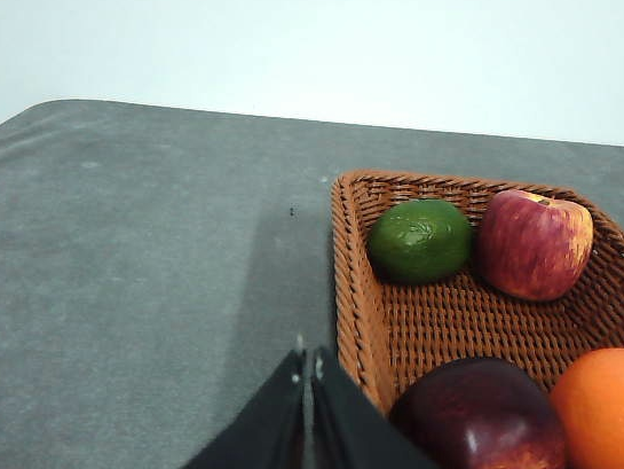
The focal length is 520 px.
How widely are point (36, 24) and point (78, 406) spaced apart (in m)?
0.59

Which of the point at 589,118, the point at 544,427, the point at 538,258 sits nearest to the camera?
the point at 544,427

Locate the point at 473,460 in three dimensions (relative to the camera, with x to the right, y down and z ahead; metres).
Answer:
(0.058, 0.081, 0.186)

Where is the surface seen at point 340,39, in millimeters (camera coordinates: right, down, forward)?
(37, -251, 675)

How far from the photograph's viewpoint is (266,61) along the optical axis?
0.69 m

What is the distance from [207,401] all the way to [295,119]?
0.52 m

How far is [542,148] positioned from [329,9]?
0.34 meters

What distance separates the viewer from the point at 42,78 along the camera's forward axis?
0.70 metres

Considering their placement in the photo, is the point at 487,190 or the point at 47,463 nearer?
the point at 47,463

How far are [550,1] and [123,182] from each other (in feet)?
1.82

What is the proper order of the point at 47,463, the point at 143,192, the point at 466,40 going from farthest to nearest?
the point at 466,40, the point at 143,192, the point at 47,463

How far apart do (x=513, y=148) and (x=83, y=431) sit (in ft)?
2.04

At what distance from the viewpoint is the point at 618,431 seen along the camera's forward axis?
0.662 ft

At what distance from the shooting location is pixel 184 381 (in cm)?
28.7

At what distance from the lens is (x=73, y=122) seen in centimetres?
64.2

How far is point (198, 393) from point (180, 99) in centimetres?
52.6

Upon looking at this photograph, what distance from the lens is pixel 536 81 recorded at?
27.55 inches

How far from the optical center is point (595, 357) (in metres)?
0.24

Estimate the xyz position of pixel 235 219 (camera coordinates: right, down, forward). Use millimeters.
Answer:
(-67, -13, 456)

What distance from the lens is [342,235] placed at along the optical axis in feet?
1.04

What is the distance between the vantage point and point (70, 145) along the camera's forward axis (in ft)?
1.88

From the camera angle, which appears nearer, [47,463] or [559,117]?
[47,463]
